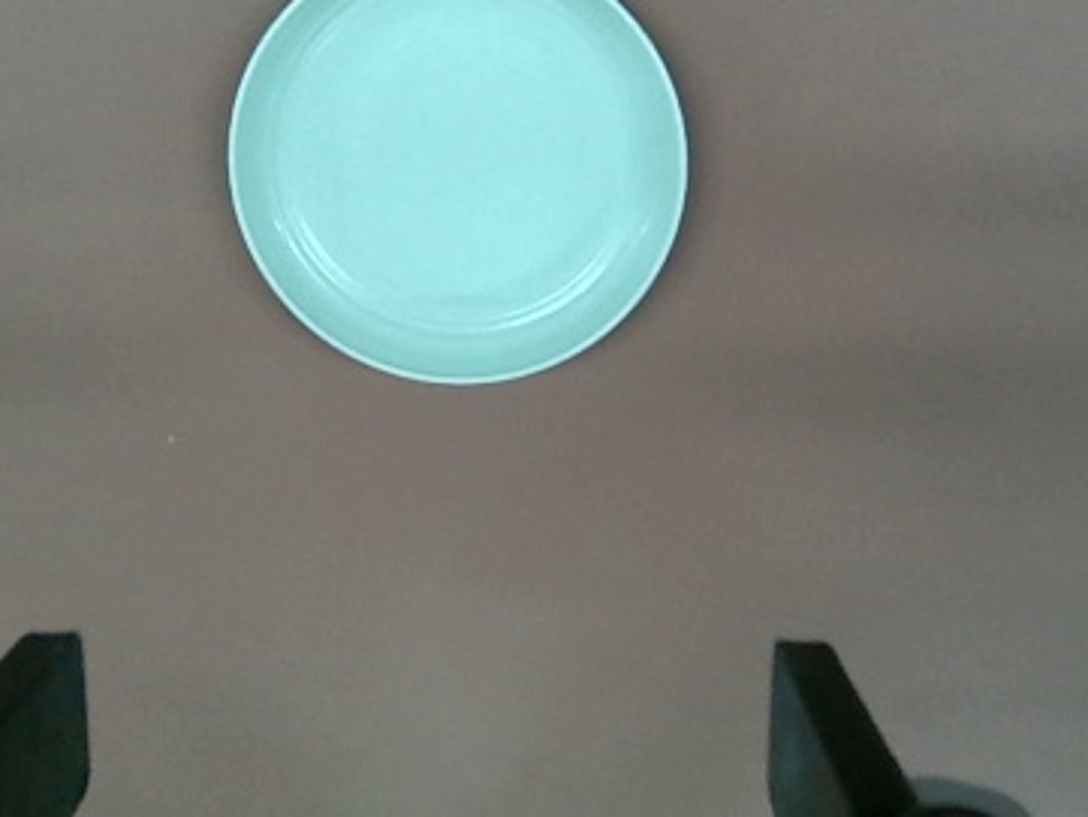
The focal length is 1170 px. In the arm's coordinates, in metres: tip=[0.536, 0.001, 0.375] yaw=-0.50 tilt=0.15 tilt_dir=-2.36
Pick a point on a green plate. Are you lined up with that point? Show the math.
Green plate: at (456, 158)
Going straight down, the gripper lands at: (519, 164)
Error right in the image ~ -0.029 m
Error up in the image ~ 0.003 m
Image right, in the arm's axes = (cos(yaw), sin(yaw)) = (cos(-0.50), sin(-0.50)) = (0.878, -0.479)
Image up, in the arm's axes = (-sin(yaw), cos(yaw)) = (0.479, 0.878)
Move = error right * image right + error up * image up = -0.029 * (0.878, -0.479) + 0.003 * (0.479, 0.878) = (-0.024, 0.017) m
Goal = tip + move = (0.536, 0.001) + (-0.024, 0.017) = (0.512, 0.018) m
Distance to move = sqrt((-0.024)**2 + 0.017**2) = 0.029 m
Lined up (within 0.02 m)? 0.029 >= 0.02, so no
